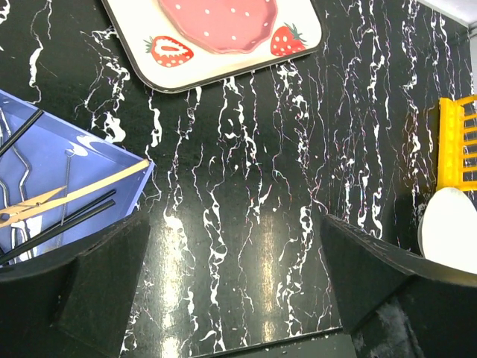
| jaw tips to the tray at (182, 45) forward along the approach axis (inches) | 13.0 |
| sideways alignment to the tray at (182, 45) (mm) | left 81 |
